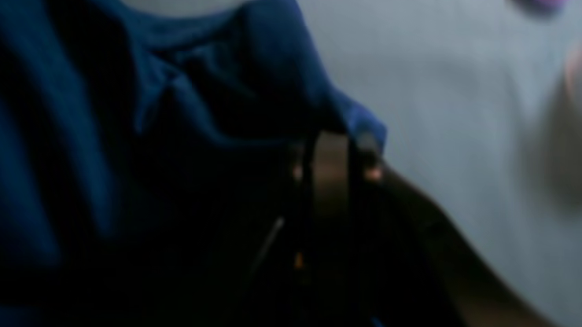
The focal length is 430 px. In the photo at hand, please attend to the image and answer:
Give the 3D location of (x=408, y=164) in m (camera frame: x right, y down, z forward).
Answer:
(0.084, 0.001, 0.299)

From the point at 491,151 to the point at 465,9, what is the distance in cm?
13.4

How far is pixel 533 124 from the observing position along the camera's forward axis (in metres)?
0.32

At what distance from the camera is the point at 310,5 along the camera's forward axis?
34.6 centimetres

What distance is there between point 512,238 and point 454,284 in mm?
257

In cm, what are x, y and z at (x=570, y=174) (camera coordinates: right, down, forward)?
(21.5, 0.8, 30.7)

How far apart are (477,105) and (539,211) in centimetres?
9.2

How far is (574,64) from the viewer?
1.126 feet

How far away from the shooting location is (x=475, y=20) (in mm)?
359

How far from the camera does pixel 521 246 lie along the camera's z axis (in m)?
0.28

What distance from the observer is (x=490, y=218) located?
0.944ft

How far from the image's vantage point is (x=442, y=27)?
0.35m

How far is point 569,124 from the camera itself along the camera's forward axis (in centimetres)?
32.6

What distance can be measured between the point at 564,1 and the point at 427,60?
0.541 ft

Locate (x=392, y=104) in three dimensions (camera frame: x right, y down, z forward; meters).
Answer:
(0.076, -0.043, 0.317)

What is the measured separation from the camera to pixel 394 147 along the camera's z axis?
0.30m

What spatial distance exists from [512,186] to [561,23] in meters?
0.18

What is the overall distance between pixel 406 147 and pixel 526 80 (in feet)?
0.43
